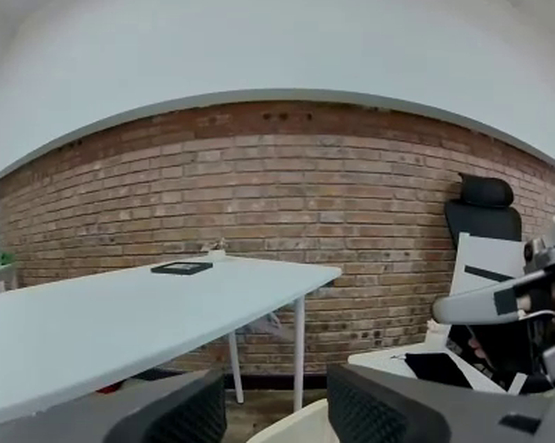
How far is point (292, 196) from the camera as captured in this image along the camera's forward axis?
92.0 centimetres

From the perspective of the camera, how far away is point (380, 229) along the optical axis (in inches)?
36.00

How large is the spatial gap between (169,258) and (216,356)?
55.0cm

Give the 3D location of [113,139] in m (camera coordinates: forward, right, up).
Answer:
(0.930, -0.850, 0.465)

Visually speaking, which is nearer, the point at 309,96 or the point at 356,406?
the point at 356,406

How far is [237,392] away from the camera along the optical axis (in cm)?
78.4

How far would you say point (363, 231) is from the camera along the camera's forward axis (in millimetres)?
915

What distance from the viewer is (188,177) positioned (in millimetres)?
924

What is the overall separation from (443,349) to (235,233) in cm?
91.8

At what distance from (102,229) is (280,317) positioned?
1032mm

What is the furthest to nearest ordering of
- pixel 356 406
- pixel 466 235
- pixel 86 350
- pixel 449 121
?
pixel 449 121
pixel 466 235
pixel 86 350
pixel 356 406

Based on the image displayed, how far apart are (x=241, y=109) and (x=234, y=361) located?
1.152 meters

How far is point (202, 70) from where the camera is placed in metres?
0.792

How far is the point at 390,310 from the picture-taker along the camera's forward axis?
906 millimetres

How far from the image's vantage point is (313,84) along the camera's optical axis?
79.3cm

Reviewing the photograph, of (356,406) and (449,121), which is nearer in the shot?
(356,406)

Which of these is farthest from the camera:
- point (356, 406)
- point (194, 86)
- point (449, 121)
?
point (449, 121)

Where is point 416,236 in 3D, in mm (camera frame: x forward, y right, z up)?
(913, 672, -54)

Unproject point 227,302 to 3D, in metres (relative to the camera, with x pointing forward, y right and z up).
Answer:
(0.328, -0.085, -0.134)

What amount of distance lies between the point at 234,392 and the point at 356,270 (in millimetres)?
896

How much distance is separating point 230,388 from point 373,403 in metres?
1.193

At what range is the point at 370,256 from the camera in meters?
0.912
